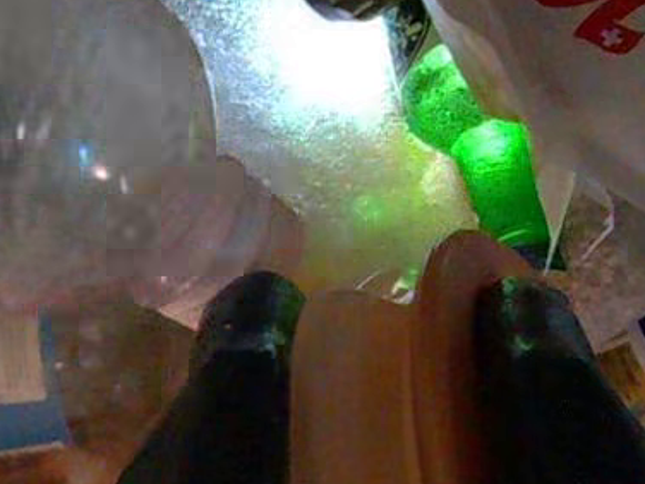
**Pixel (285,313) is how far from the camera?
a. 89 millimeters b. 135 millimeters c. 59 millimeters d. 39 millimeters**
a

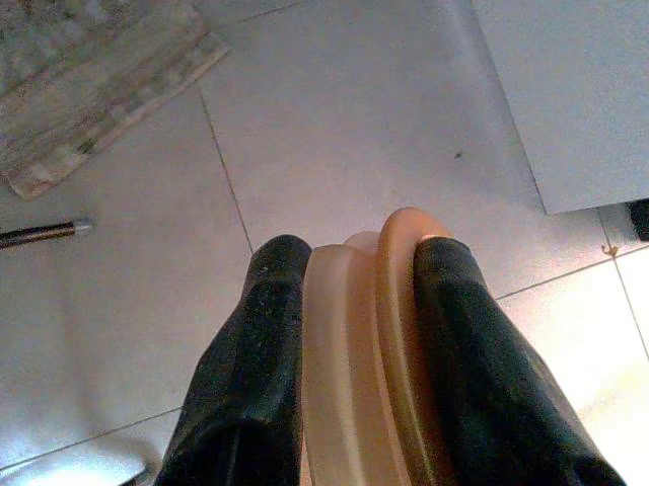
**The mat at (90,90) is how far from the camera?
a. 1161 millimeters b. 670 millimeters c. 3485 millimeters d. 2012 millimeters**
b

